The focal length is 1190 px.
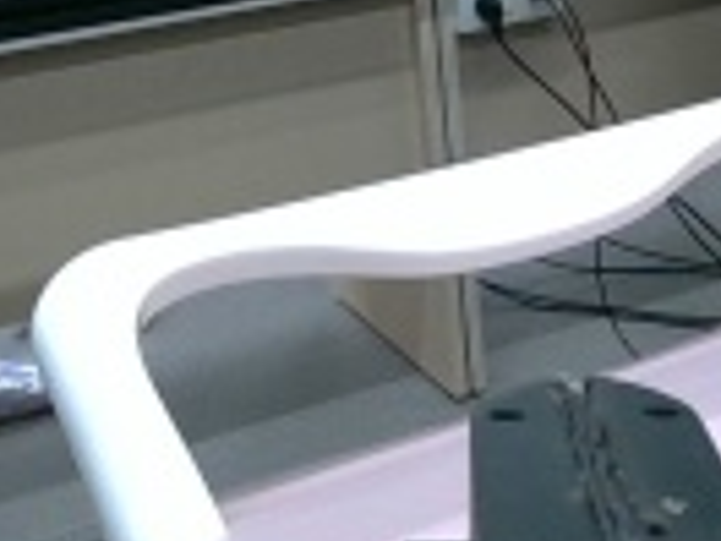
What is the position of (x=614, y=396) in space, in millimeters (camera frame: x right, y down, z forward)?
(24, 12, 111)

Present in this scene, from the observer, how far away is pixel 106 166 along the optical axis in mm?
1589

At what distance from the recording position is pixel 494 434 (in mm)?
101

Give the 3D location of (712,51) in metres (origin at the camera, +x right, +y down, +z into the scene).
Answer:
(0.546, -0.335, 1.823)

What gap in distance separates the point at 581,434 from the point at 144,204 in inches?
61.28

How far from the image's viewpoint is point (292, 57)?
5.339 ft

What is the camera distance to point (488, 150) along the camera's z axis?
174.3 centimetres

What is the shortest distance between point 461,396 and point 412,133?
17.90 inches

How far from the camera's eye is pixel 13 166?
1550mm

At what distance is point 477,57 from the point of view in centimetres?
169.0

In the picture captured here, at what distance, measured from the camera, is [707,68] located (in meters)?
1.83

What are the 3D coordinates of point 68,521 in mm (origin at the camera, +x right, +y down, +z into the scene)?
(-418, 366, 1735)

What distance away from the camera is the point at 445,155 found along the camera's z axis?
5.614ft

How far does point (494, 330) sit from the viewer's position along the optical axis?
6.819ft
